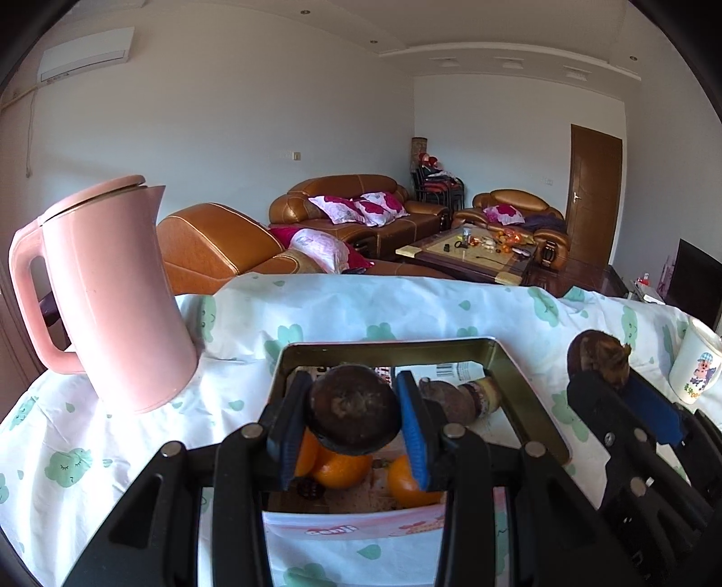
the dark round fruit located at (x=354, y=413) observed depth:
10 centimeters.
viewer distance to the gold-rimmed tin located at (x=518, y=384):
20 centimeters.
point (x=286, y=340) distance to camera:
28 centimeters.
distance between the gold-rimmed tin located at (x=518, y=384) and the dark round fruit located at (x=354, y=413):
17 centimeters.
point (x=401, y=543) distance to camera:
12 centimeters.
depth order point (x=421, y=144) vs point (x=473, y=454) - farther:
Point (x=421, y=144).
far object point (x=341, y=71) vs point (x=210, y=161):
Point (x=341, y=71).
